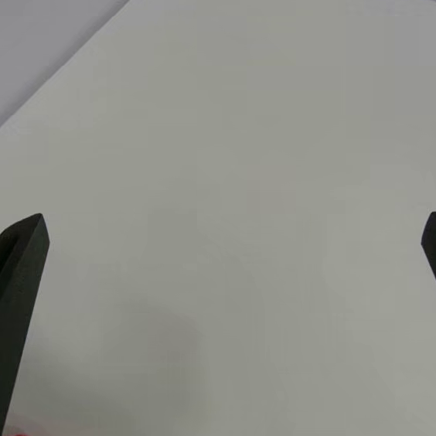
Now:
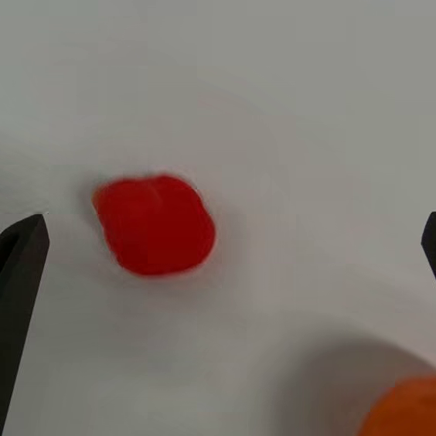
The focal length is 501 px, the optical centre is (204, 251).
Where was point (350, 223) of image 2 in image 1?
out of view
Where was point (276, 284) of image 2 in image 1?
out of view
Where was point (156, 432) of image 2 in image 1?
out of view
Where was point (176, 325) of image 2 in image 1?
out of view
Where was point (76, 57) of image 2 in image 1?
out of view
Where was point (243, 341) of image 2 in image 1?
out of view
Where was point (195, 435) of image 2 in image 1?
out of view
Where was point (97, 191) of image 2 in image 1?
out of view
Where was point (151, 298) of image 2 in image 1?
out of view
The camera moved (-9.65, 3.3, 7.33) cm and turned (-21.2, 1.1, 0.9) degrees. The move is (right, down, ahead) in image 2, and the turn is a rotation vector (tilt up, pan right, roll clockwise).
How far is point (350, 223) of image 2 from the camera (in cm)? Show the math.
In image 1: out of view, so can't triangulate
Depth by eye ≈ 22.8 cm
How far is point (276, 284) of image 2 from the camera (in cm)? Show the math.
In image 1: out of view, so can't triangulate
Depth by eye ≈ 22.7 cm
